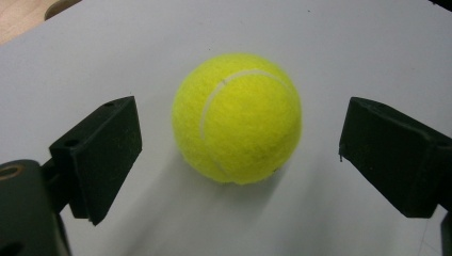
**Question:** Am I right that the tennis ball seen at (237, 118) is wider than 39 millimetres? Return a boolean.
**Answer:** True

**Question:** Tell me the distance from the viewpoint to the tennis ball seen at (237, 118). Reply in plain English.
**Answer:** The tennis ball seen at (237, 118) appears at a camera distance of 9.0 centimetres.

